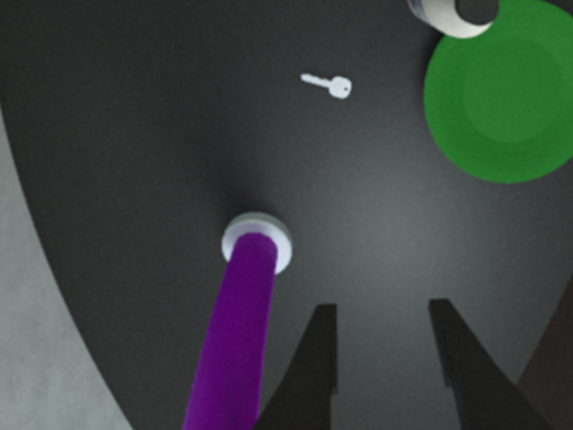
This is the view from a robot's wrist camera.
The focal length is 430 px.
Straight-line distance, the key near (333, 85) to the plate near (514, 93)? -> Estimated: 20.1 cm.
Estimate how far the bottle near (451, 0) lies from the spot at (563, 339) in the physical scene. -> My estimate is 119.5 cm.
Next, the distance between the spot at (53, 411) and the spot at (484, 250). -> They're about 72.8 cm apart.
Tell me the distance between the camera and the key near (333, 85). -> Roughly 43.4 cm.
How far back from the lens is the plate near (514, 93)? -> Looks like 40.7 cm.
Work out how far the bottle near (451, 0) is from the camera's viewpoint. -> Roughly 26.6 cm from the viewpoint.
